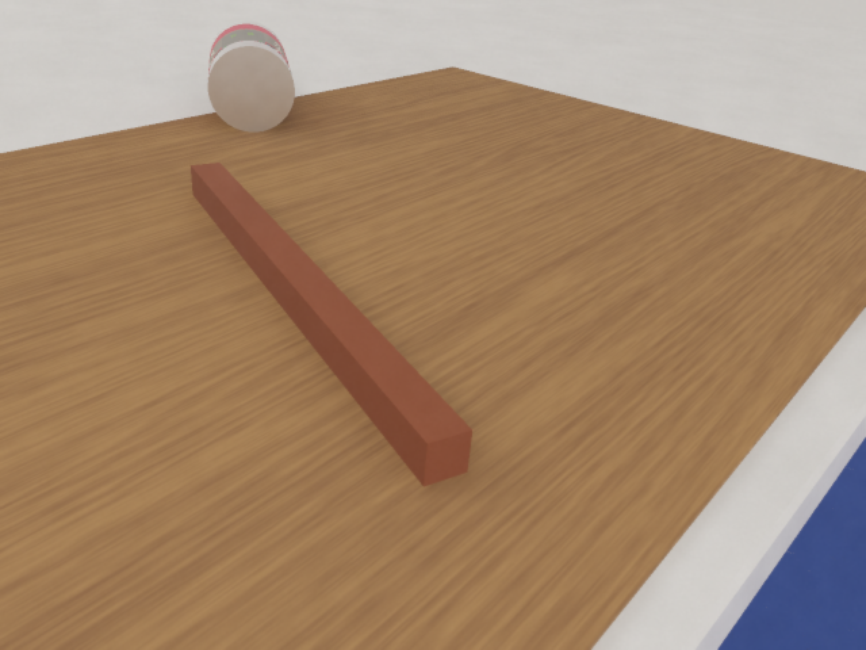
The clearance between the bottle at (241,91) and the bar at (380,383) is 0.095 metres.
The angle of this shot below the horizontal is 30°.
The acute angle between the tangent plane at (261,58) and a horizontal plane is 90°.
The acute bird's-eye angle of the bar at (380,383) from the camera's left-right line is 60°.
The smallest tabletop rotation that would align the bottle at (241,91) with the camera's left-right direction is 77°.
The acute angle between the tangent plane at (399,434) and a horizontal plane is 90°.
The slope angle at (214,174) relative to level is 0°.
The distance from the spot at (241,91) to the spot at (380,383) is 0.285 metres.
